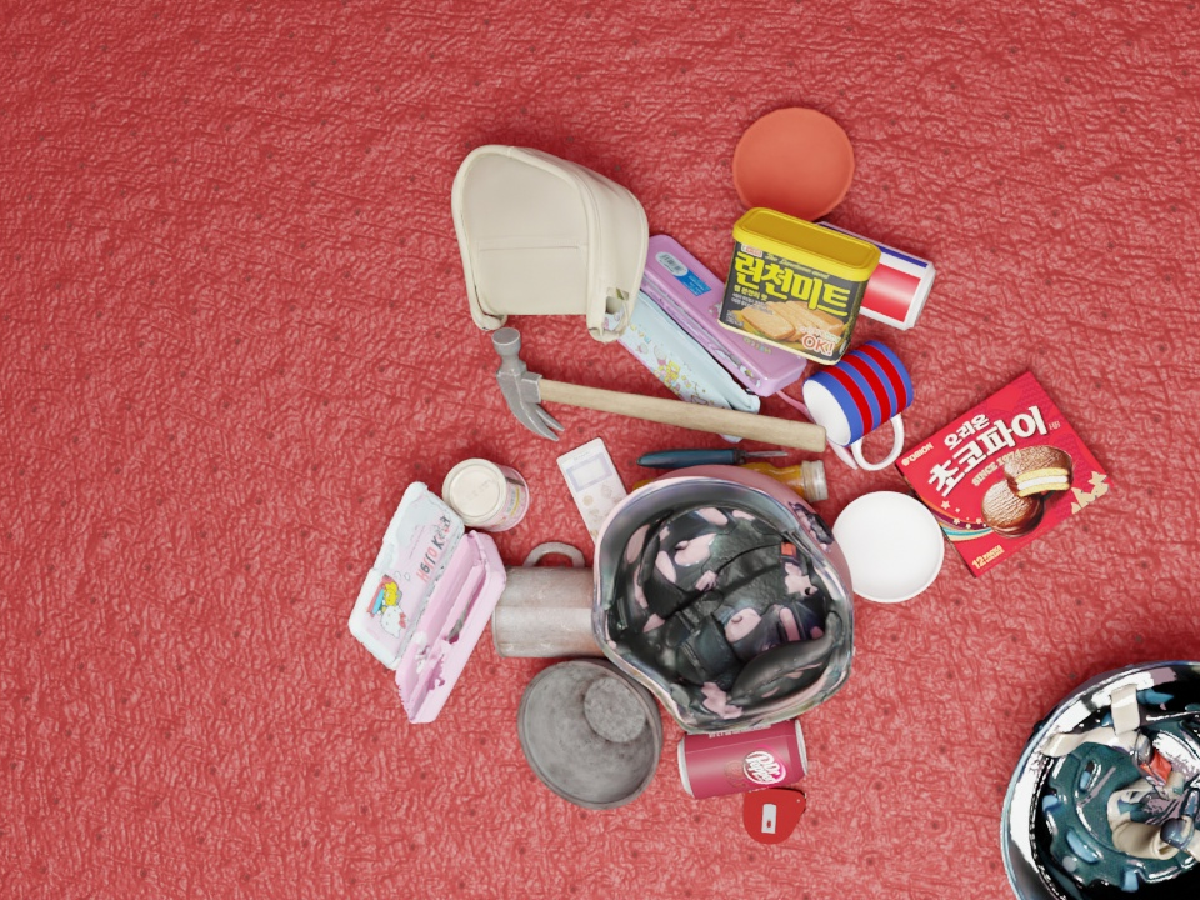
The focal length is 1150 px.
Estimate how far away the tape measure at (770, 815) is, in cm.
108.6
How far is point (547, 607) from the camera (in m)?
1.066
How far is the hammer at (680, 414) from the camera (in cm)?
110.2
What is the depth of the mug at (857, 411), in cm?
109.2
